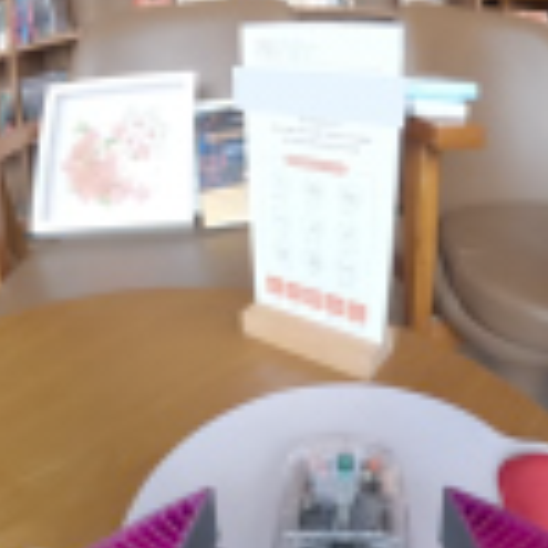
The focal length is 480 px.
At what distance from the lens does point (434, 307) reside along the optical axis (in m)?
0.739

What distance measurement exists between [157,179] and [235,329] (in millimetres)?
516

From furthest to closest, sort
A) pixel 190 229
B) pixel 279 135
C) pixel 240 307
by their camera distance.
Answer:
pixel 190 229 > pixel 240 307 > pixel 279 135

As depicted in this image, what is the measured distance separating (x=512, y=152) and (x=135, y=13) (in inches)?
32.77

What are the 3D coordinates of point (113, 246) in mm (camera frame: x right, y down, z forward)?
(-261, -48, 758)

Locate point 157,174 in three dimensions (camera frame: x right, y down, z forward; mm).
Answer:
(-204, -174, 817)

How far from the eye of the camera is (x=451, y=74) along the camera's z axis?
871 millimetres

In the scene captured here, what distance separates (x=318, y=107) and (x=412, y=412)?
0.628 feet

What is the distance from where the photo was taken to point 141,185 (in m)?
0.814

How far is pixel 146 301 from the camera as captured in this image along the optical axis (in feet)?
1.376

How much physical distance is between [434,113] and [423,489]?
1.623 ft

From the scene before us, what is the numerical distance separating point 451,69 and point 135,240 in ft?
2.242

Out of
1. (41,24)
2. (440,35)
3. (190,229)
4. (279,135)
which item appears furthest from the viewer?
(41,24)

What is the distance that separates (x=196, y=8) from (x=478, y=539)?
99.7cm

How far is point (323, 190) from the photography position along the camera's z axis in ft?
0.957

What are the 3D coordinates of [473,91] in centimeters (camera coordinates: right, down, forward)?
(25.6, -24.8, 57.2)

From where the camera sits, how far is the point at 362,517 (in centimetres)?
18.5

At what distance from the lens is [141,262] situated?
70.3 centimetres

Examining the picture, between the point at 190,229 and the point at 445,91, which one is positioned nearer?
the point at 445,91

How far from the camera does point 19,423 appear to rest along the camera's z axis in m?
0.288

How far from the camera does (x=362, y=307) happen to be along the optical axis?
313 millimetres

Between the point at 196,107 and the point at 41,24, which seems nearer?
the point at 196,107

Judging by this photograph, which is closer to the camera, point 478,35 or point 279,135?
point 279,135
